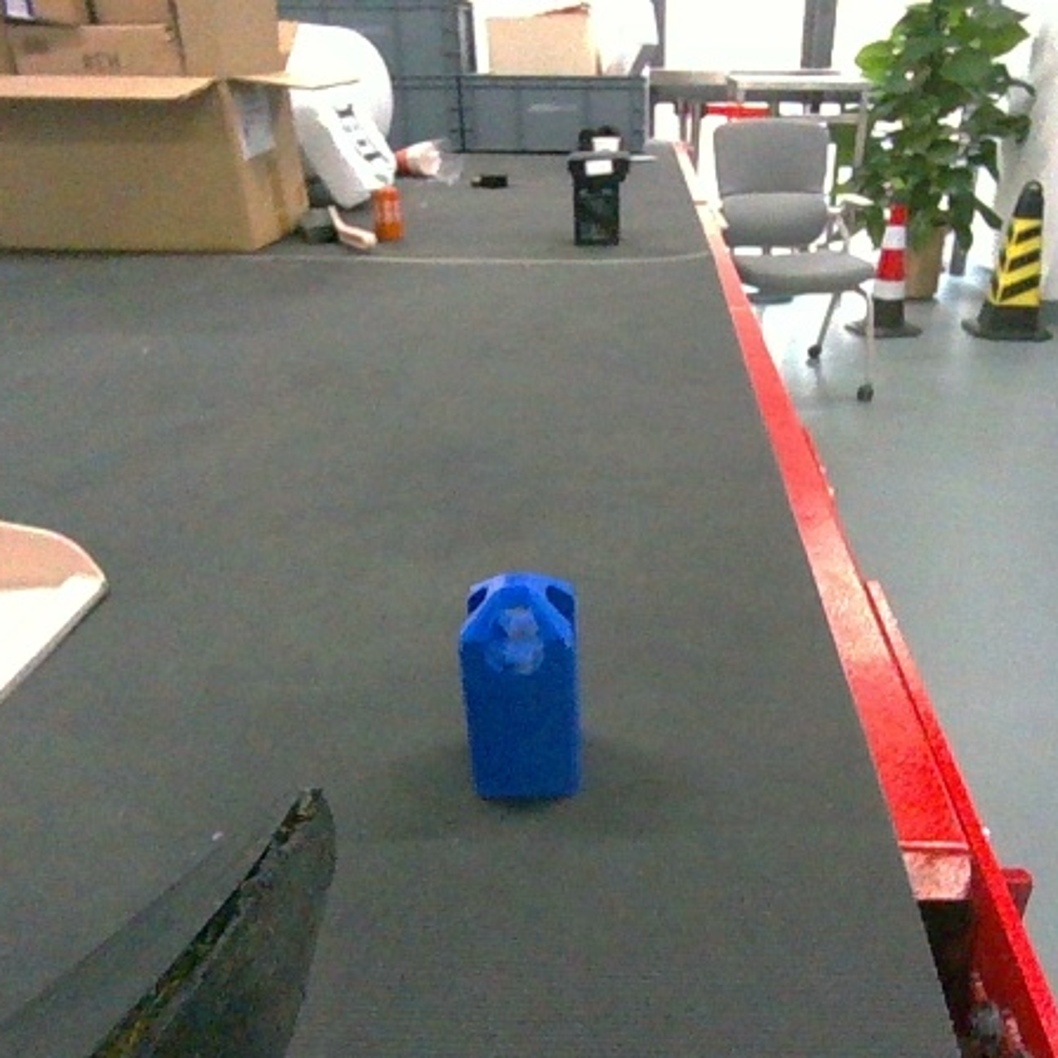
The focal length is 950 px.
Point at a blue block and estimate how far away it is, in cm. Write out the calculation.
Location: (520, 674)
Opposite edges: (463, 688), (576, 684)
Apparent span = sqrt((576 - 463)**2 + (688 - 684)**2) = 113 px
Physical span ~ 4.5 cm
Distance from the camera = focal length * physical span / apparent span = 950 * 4.5 / 113 = 37.8 cm
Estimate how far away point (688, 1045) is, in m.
0.312
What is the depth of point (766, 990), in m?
0.329
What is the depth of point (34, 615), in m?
0.538
